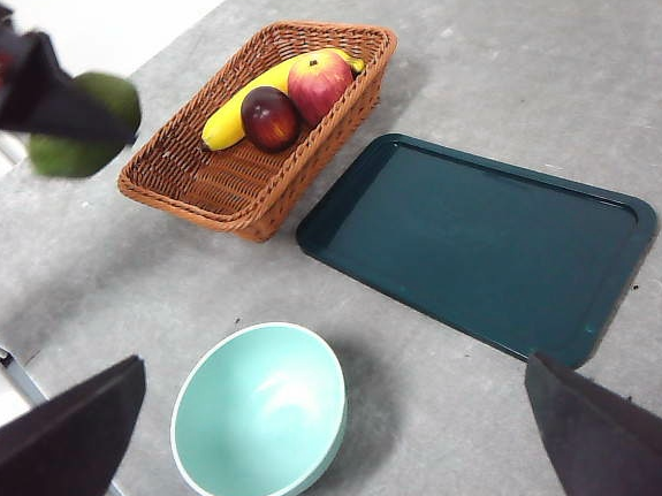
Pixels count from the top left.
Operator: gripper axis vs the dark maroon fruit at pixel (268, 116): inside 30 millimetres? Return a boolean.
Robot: false
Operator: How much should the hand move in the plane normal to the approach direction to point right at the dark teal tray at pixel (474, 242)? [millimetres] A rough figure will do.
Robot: The alignment correction needed for the dark teal tray at pixel (474, 242) in the end effector's frame is 115 millimetres right and 80 millimetres down.
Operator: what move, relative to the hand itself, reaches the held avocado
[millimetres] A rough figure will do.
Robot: Travel 179 millimetres left, 1 millimetre up and 247 millimetres forward.
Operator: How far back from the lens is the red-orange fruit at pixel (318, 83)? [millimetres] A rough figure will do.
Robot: About 519 millimetres from the camera.
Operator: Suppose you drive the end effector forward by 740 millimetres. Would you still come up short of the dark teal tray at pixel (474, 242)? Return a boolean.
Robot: false
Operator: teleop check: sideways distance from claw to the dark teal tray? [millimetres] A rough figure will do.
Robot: 115 millimetres right, more or less.
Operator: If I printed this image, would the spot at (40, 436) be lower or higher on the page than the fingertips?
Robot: In the image, the spot at (40, 436) appears lower than the fingertips.
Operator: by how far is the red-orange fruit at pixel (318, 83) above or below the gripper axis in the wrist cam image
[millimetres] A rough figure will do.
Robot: Go 36 millimetres up.
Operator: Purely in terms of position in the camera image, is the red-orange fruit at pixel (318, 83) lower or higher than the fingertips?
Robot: In the camera image, the red-orange fruit at pixel (318, 83) appears higher than the fingertips.
